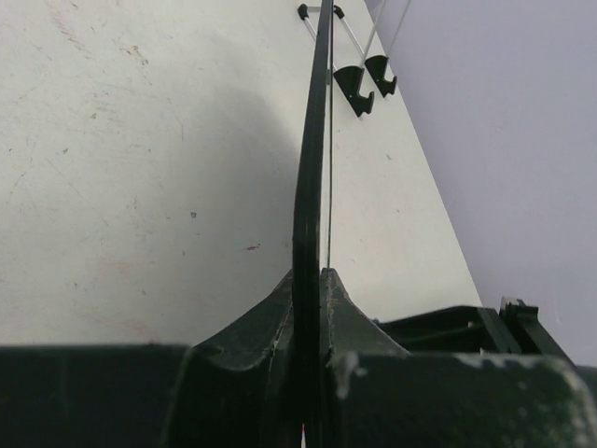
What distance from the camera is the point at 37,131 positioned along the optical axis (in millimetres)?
231

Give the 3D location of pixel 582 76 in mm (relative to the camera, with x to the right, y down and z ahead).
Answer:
(465, -243, 624)

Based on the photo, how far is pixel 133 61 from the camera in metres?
0.301

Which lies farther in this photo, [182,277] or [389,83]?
[389,83]

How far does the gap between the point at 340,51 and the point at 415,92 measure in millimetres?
255

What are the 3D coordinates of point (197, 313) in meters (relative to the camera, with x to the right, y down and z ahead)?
(-0.065, 0.057, 0.264)

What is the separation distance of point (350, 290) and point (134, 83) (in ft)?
0.853

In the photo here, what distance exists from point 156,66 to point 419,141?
0.563 metres

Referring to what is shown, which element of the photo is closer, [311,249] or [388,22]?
[311,249]

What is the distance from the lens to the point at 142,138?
28.3 centimetres

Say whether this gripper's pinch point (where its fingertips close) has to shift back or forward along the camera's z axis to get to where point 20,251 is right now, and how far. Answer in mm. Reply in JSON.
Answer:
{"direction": "forward", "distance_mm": 55}

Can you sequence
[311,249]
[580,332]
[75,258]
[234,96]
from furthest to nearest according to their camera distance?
1. [580,332]
2. [234,96]
3. [75,258]
4. [311,249]

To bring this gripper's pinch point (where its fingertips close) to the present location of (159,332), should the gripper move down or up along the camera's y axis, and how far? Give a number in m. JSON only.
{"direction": "down", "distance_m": 0.045}

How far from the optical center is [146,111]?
0.294 metres

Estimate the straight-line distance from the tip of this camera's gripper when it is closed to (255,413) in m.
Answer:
0.095

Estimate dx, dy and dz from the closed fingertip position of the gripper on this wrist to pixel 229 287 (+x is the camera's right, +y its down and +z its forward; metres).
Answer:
(-0.055, 0.026, 0.142)

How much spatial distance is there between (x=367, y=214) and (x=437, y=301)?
7.03 inches

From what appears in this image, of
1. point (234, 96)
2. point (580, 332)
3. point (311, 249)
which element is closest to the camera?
point (311, 249)

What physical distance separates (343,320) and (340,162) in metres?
0.411

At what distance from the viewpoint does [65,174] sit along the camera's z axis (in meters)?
0.234

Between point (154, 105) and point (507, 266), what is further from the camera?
point (507, 266)

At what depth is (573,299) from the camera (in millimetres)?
645

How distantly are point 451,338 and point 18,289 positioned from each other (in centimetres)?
21.0

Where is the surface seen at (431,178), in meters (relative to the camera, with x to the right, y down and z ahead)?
(0.250, -0.085, 0.741)

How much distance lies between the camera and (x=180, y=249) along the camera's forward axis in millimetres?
272

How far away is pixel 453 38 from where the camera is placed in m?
0.754

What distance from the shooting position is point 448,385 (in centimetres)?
3.1
